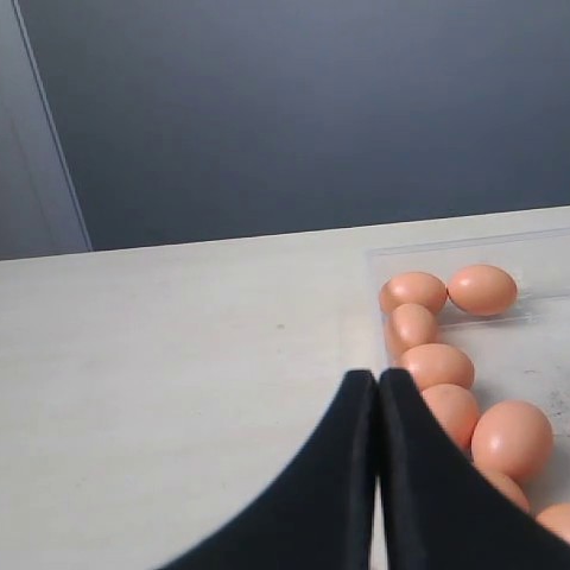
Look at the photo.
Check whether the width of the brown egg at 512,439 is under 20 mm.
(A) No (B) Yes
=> (A)
